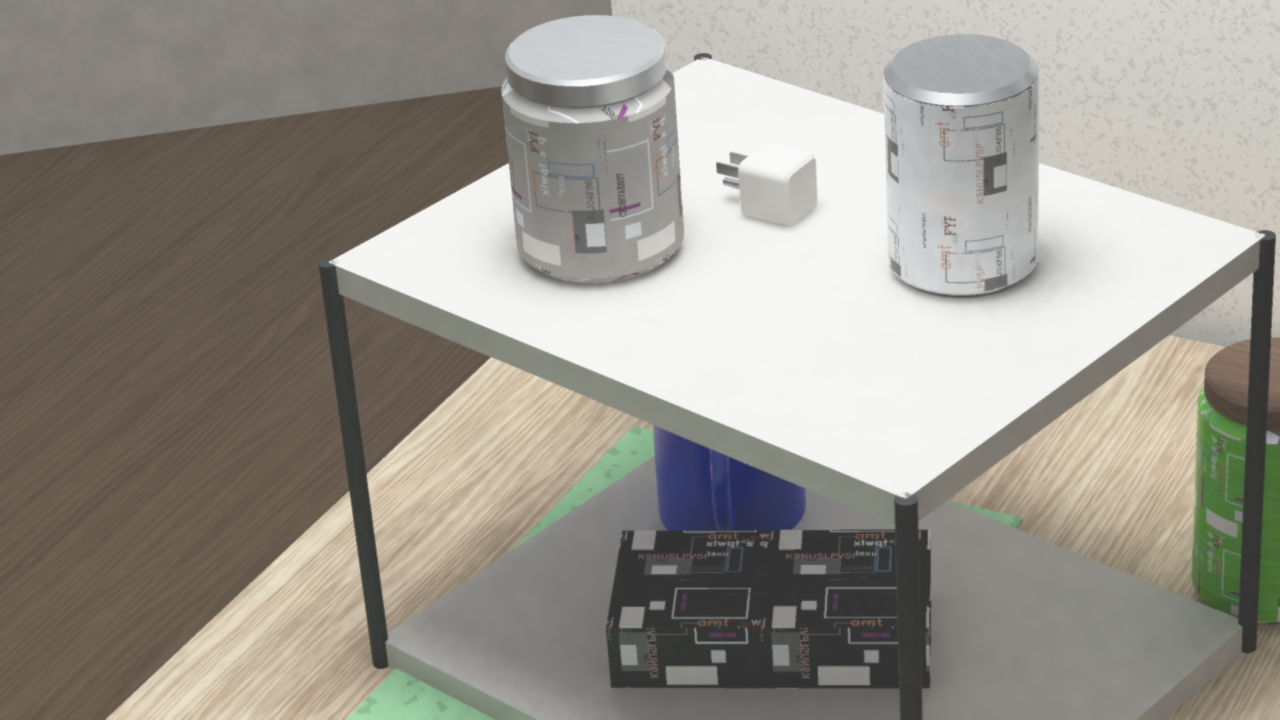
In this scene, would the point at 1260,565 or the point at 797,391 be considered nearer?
the point at 797,391

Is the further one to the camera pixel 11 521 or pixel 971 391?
pixel 11 521

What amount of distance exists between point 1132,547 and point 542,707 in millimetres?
361

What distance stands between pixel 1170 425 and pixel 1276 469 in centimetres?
23.8

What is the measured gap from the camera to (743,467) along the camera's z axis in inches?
66.96

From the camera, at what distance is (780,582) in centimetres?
162.6

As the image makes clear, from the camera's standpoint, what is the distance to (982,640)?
1.638 metres

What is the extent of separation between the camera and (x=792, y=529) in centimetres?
174.1

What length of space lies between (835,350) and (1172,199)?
1.725 ft

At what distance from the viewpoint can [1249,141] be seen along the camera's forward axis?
185.9cm

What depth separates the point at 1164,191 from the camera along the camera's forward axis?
74.99 inches

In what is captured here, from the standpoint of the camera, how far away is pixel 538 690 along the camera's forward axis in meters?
1.625

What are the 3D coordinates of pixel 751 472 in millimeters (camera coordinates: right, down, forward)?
(62, 63, 1704)

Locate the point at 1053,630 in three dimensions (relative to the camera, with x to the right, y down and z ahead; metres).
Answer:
(0.223, 0.146, 1.642)

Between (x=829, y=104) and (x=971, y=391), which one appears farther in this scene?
(x=829, y=104)

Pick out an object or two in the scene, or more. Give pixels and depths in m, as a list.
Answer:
- box (760,609): 1.606 m
- can (962,164): 1.439 m

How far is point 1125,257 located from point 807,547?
25.9cm

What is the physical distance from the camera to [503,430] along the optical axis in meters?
1.885
